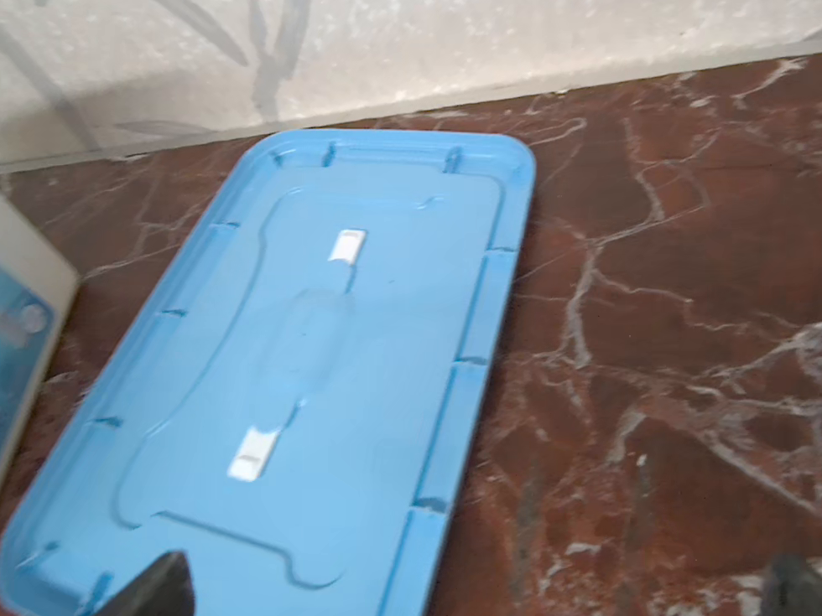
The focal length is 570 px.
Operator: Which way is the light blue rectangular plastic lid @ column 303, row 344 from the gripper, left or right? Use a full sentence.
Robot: The light blue rectangular plastic lid @ column 303, row 344 lies to the gripper's left.
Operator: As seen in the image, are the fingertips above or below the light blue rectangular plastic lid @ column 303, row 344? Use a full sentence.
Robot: In the image, the fingertips are below the light blue rectangular plastic lid @ column 303, row 344.
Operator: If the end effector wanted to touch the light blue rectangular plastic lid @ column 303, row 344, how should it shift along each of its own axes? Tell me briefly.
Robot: You'd move 101 mm left, 120 mm down and 235 mm forward.
